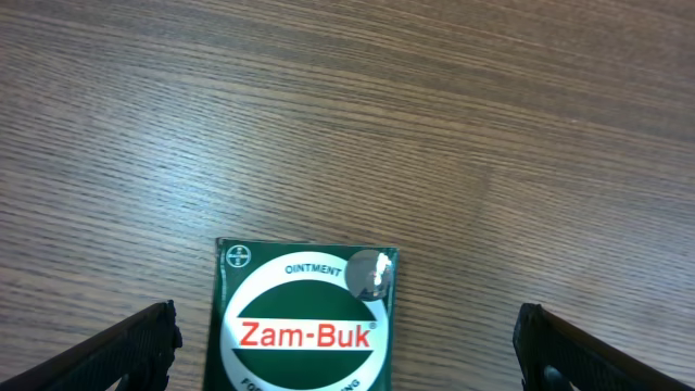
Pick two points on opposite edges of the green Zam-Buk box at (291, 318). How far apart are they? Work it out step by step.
True size ≈ 6.1 cm
Edge pixels: (211, 314), (392, 323)
Size in the image = √((392 - 211)² + (323 - 314)²) = 181 px
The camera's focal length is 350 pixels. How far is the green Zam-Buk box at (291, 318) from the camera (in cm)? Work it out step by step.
Depth = focal length · true size / size in the image = 350 · 6.1 / 181 = 11.8 cm
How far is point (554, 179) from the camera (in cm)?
16.5
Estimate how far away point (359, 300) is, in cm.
12.1
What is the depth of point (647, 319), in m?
0.16
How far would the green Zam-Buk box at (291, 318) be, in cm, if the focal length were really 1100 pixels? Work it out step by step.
Depth = focal length · true size / size in the image = 1100 · 6.1 / 181 = 37.1 cm
